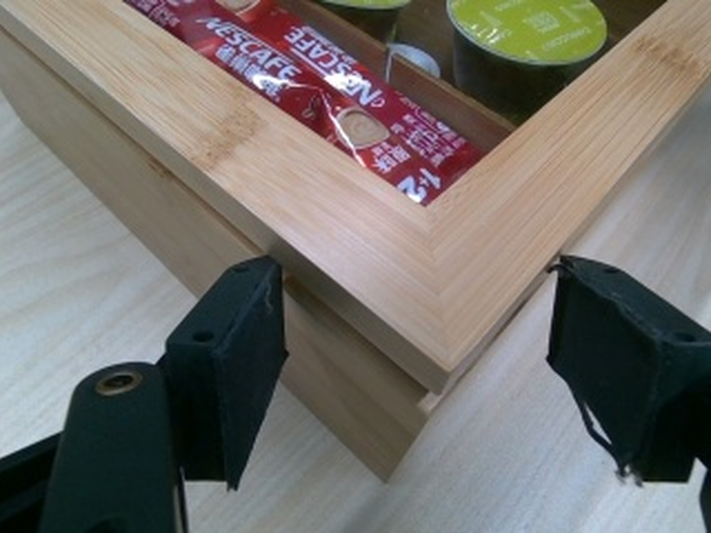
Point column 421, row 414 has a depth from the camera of 9.8 cm.
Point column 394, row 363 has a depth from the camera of 8.0 cm.
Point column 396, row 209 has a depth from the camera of 8.6 cm.
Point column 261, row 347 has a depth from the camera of 8.2 cm.
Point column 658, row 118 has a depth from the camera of 10.4 cm.
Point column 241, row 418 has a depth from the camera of 7.5 cm.
